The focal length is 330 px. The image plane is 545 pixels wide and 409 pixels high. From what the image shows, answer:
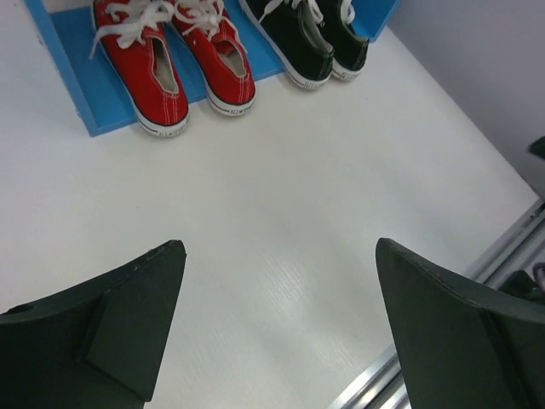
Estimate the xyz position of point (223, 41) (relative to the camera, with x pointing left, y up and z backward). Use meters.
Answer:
(0.070, 0.216, -0.435)

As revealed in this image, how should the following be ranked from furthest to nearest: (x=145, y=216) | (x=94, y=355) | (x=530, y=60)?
(x=530, y=60)
(x=145, y=216)
(x=94, y=355)

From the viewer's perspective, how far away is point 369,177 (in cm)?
49.5

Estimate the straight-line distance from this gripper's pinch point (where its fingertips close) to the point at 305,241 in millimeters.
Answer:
287

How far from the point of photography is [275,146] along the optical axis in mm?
474

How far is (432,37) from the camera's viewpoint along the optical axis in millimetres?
619

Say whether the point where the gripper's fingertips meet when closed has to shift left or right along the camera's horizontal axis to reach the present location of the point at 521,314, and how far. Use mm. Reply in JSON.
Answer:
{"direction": "right", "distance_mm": 48}

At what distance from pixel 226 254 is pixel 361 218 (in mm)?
194

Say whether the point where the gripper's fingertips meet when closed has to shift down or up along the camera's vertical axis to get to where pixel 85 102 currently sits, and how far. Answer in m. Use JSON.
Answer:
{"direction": "up", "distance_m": 0.131}

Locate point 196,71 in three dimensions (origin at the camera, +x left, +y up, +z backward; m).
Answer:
(0.116, 0.193, -0.476)

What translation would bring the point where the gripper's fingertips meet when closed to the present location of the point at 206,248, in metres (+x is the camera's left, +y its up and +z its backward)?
(0.085, -0.033, -0.250)

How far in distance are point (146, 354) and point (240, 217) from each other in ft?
1.040

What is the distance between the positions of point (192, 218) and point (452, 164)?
0.426m

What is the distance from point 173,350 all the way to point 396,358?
0.873 feet

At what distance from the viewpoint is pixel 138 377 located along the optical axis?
10.2 cm

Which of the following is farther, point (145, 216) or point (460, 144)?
point (460, 144)

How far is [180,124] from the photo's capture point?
1.360ft

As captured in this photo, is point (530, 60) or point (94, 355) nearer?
point (94, 355)

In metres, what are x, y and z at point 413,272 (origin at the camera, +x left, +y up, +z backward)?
(-0.044, -0.021, -0.106)

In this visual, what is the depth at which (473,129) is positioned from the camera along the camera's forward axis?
59.1 centimetres

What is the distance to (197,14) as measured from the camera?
17.53 inches

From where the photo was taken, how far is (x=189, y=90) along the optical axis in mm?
462

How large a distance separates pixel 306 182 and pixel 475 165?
31.3 cm

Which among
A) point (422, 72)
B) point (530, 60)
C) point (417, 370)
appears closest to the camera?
point (417, 370)

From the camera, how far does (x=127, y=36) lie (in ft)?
1.287

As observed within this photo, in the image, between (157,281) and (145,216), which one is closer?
(157,281)

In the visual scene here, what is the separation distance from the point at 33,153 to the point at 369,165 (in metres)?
0.443
